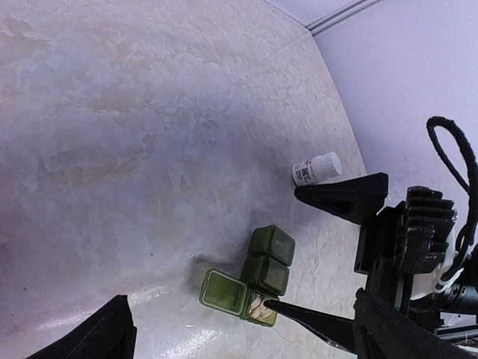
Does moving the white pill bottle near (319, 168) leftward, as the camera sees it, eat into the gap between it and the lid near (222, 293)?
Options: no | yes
yes
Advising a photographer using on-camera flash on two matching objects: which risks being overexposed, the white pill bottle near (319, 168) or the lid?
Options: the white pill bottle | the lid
the lid
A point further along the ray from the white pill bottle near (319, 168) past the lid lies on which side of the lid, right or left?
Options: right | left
left
